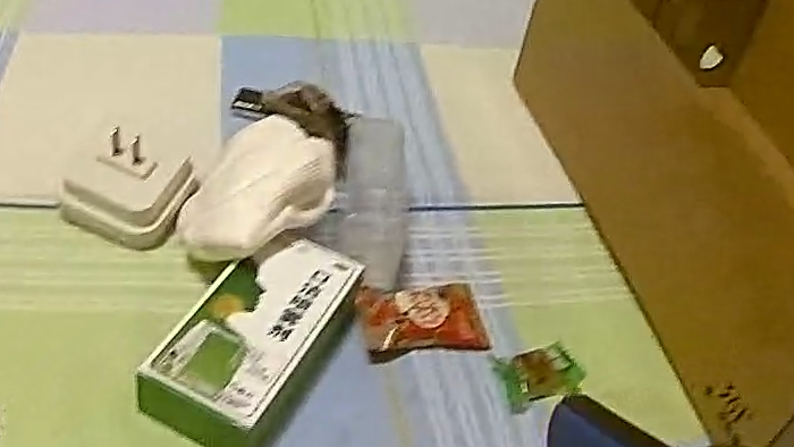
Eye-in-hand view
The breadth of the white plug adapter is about 62 millimetres.
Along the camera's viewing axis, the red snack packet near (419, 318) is 404 millimetres out.
